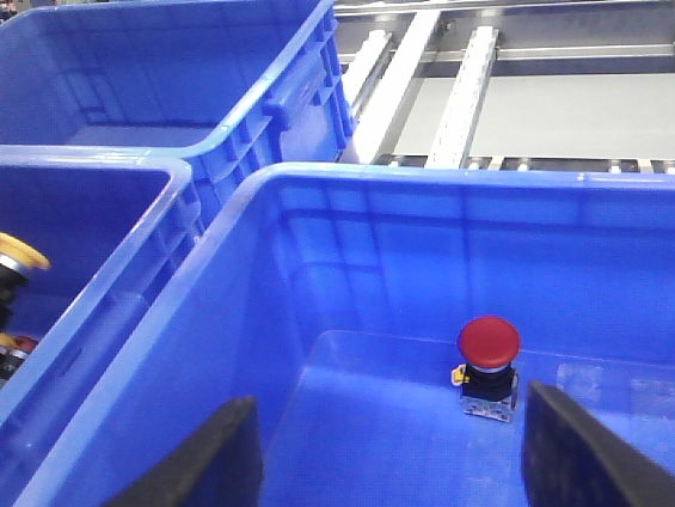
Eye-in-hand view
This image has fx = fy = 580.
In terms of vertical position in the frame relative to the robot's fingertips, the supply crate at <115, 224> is further up.
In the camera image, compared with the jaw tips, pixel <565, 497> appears lower.
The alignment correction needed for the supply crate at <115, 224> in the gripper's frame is 204 millimetres left and 51 millimetres down.
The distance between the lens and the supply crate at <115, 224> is 451 millimetres.
